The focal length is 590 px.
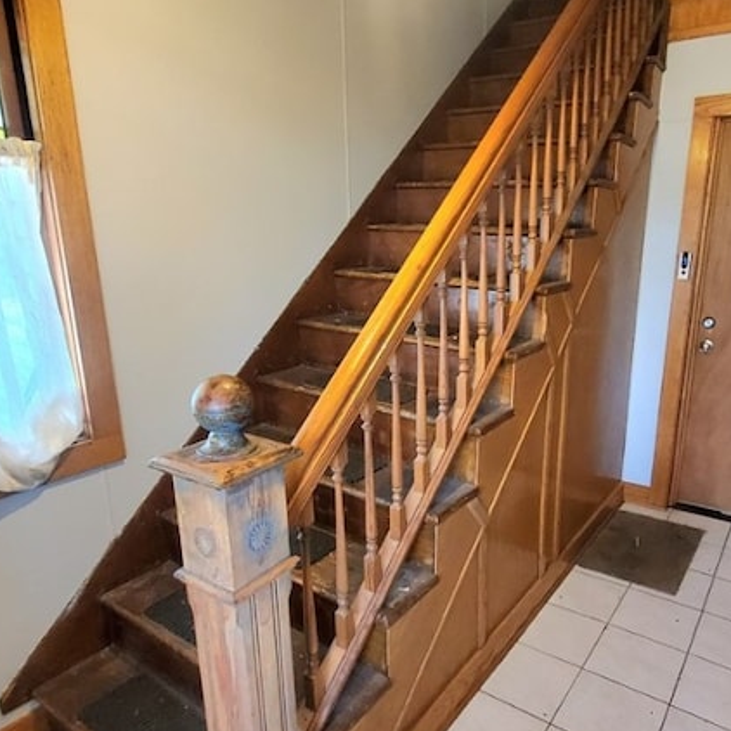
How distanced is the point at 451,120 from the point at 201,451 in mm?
2540

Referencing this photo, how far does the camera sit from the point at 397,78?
2.79 metres

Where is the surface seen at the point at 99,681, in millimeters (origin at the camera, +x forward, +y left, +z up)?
(1879, 816, -983)

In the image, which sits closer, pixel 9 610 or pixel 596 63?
pixel 9 610

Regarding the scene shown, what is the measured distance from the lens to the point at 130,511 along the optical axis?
2.02m

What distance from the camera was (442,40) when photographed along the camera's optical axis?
300cm

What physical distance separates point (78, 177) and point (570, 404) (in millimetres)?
1861

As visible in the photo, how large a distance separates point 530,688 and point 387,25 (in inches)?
109

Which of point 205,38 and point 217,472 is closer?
point 217,472

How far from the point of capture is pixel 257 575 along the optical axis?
1119 mm

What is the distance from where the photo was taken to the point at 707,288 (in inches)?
110

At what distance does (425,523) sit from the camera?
163 cm

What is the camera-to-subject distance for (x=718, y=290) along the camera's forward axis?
275cm

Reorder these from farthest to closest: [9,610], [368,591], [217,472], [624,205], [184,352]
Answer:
[624,205] > [184,352] > [9,610] > [368,591] > [217,472]

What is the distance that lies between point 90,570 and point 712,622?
2282 mm

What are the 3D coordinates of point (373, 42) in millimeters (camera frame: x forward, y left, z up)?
(2652, -45, 1411)

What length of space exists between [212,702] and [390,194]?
226 cm

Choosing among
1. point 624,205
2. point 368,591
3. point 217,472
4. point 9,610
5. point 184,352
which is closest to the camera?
point 217,472

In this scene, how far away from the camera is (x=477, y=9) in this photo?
3.21 m

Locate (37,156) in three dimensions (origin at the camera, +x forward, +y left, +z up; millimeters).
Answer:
(1701, 874, 558)

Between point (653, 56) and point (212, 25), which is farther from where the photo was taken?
point (653, 56)

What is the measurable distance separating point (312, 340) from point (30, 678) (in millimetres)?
1468

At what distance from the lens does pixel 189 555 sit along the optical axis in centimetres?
115
